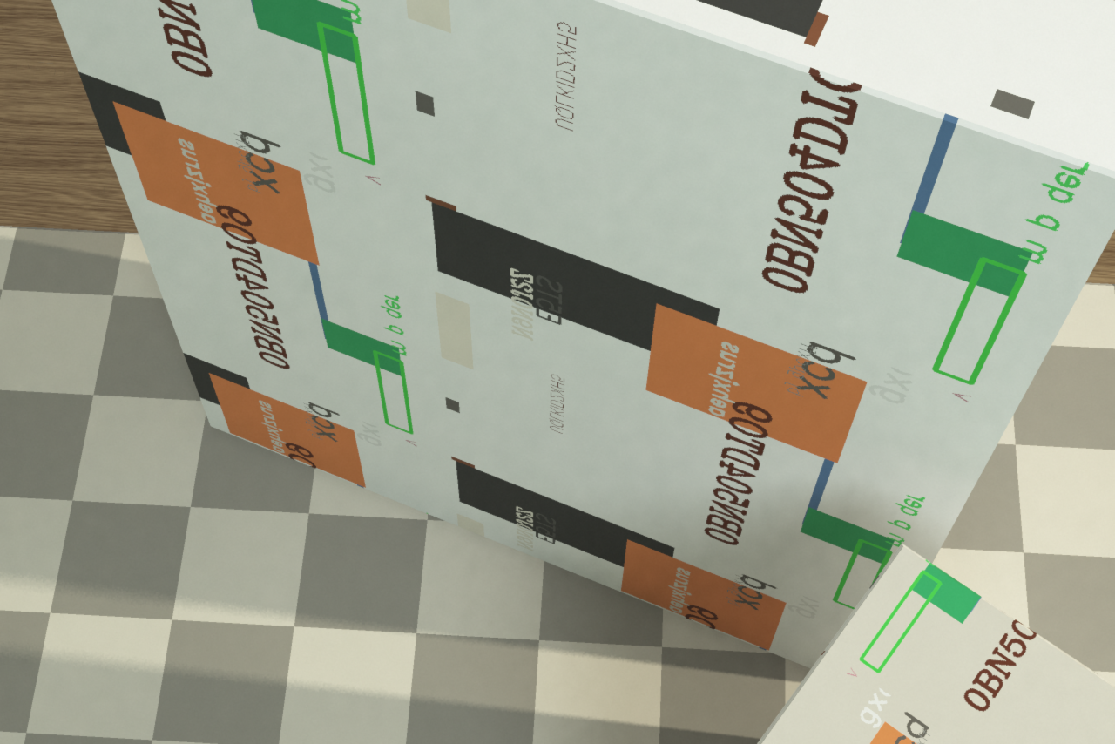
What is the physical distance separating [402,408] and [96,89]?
13.2cm

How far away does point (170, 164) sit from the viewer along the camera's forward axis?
42.9 centimetres

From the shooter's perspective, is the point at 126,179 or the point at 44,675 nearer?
the point at 126,179

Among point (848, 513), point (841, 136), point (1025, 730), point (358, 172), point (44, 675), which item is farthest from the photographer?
point (44, 675)

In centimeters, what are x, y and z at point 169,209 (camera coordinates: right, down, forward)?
(-10.0, -4.2, 45.0)

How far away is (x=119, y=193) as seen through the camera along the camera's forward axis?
1480mm

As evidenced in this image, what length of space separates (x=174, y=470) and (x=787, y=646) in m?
0.204

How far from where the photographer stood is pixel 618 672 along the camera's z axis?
0.539 meters

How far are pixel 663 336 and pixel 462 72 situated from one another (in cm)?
8.7

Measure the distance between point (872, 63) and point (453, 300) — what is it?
0.504 ft

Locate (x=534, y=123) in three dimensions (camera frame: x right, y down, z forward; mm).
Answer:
(-5, -50, 349)

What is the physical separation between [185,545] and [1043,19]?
34.2cm

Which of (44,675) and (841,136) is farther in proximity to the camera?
(44,675)

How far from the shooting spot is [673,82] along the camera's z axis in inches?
12.58

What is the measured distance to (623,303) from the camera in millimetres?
396

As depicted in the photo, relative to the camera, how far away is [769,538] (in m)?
0.471

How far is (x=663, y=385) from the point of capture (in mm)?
421

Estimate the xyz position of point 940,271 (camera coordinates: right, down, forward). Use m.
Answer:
(0.073, -0.019, 0.335)

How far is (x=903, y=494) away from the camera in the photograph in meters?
0.418

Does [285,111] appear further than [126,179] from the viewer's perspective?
No

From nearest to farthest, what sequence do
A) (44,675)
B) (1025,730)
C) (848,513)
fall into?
(1025,730), (848,513), (44,675)

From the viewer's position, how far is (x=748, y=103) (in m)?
0.316

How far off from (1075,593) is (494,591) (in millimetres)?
183
